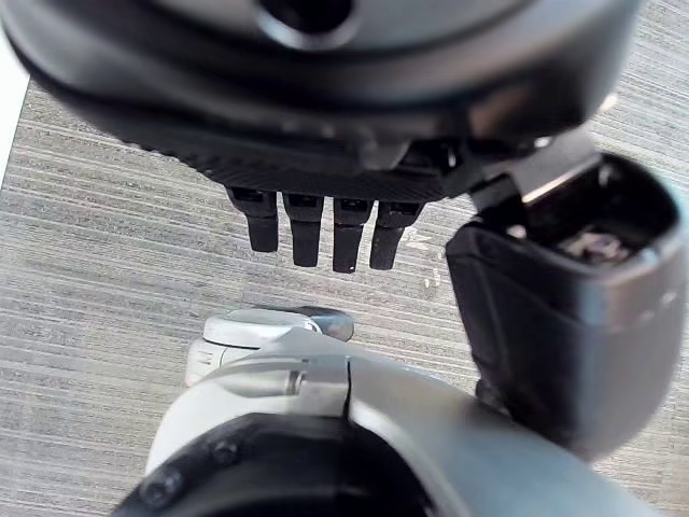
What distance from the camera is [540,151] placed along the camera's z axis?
0.061 m

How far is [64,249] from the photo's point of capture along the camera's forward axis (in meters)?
0.572

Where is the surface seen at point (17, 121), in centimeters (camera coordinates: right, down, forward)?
(-58.2, -25.4, 54.4)

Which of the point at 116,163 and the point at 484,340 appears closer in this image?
the point at 484,340

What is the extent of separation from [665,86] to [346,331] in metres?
0.872

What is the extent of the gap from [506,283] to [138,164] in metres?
0.693

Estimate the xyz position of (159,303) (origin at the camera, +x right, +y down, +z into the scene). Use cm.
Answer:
(-36.1, 5.9, 59.1)

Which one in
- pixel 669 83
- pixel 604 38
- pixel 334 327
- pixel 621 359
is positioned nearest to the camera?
pixel 604 38

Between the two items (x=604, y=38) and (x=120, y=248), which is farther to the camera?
(x=120, y=248)

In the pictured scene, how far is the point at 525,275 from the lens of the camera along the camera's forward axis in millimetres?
73

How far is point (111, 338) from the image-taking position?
23.03 inches

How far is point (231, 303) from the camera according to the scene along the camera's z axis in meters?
0.603

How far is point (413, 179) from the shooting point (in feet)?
0.244

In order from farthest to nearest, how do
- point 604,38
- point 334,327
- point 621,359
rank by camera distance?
point 334,327
point 621,359
point 604,38

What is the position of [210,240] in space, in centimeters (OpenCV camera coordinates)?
(-27.4, -5.5, 60.0)

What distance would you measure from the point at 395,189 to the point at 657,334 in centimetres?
7.0

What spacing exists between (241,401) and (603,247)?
4.27 inches

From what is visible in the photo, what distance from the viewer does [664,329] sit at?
0.246ft

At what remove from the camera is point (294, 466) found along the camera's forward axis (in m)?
0.079

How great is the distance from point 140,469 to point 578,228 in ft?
2.552

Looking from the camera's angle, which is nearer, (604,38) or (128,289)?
(604,38)

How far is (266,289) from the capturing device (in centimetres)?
60.8

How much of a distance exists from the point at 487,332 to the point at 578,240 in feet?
0.108
